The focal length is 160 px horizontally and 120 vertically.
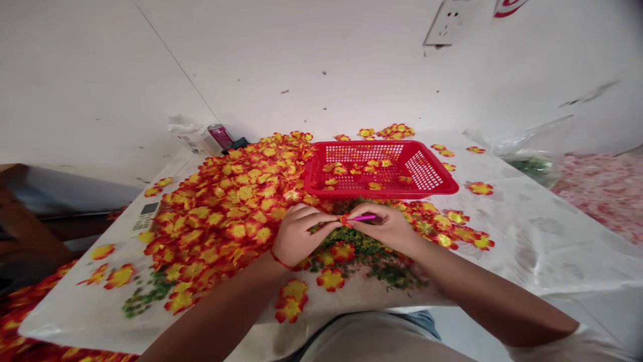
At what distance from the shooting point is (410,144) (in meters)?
0.482

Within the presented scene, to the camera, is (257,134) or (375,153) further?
(257,134)

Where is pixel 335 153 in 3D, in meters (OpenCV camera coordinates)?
(0.063, -0.133, 0.596)

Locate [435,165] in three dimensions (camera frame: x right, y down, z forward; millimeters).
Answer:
(300, -50, 408)

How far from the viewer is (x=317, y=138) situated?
2.274 ft

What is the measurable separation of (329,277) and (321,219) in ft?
0.531

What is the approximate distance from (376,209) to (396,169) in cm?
30.7

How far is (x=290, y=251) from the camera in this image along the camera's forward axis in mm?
273

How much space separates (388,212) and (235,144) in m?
0.633

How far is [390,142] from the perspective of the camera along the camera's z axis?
498 millimetres

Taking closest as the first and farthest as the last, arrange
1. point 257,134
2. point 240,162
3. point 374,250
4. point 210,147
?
point 374,250 < point 240,162 < point 210,147 < point 257,134

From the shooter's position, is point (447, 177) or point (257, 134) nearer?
point (447, 177)

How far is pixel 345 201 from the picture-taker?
1.320ft

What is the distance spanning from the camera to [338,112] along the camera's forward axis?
1.999 feet

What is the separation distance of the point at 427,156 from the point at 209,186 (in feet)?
1.969

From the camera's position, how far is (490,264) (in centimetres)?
32.3

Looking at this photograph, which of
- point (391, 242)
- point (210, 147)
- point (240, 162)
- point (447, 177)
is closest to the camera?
point (391, 242)

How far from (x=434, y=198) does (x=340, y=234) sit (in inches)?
11.91

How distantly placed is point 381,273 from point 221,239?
0.351m

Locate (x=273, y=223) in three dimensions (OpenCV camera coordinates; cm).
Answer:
(-10.0, 12.8, 34.8)

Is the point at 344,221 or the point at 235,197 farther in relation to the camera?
the point at 235,197

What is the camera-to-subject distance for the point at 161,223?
38.8 cm

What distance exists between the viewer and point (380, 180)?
0.490 m
